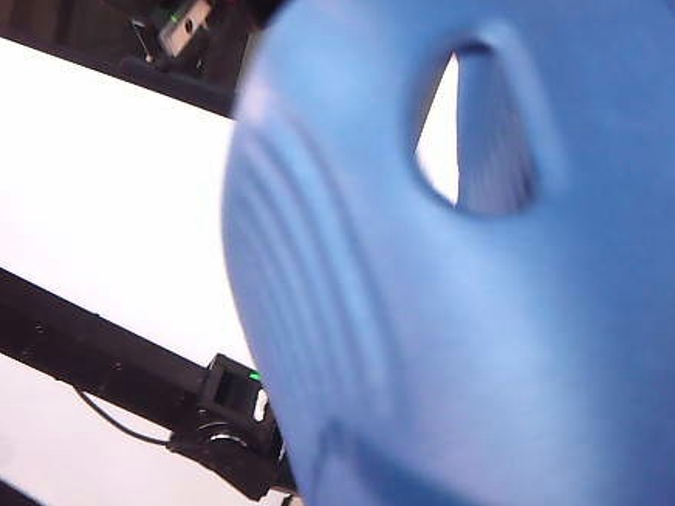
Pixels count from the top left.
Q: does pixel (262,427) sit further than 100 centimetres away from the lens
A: no
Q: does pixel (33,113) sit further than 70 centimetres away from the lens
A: yes
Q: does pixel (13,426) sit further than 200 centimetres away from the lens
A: no
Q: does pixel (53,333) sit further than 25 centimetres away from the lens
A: yes
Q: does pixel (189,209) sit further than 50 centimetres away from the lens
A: yes
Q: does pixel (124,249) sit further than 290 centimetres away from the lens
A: no
